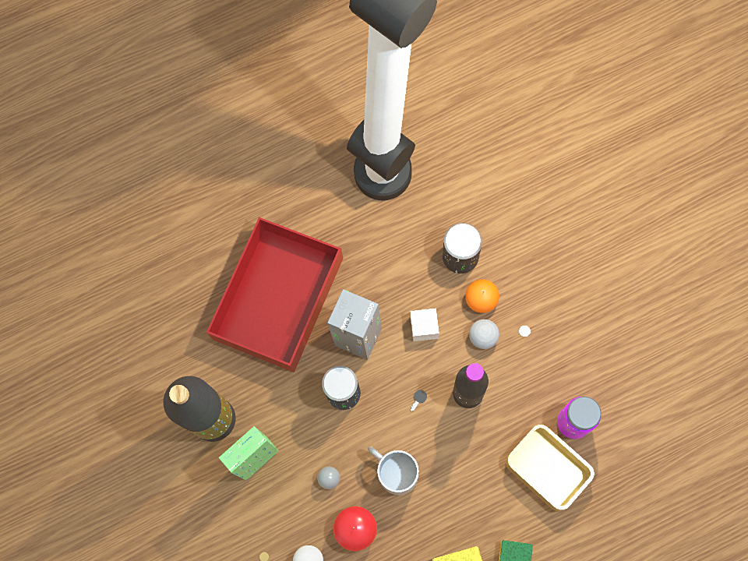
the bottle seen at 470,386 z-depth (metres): 1.82
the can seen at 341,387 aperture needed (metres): 0.06
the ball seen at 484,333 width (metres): 0.06
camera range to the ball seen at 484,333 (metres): 1.97
